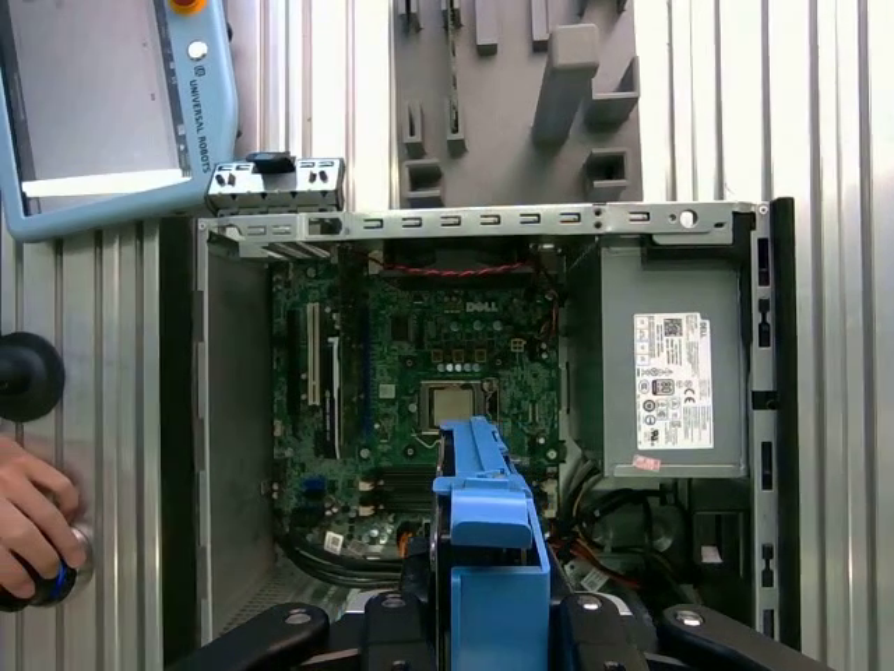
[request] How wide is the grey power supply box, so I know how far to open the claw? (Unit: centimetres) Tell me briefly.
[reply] It measures about 7.9 cm.
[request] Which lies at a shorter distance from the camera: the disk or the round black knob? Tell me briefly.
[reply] The disk is the nearer one.
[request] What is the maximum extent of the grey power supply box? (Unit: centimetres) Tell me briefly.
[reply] I'd guess 12.2 cm.
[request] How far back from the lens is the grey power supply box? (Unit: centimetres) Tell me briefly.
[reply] It's 31.3 cm away.
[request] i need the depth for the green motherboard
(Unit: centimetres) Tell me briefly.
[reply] Approximately 46.0 cm.
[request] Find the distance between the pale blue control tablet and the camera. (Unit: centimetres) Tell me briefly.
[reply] Roughly 47.8 cm.
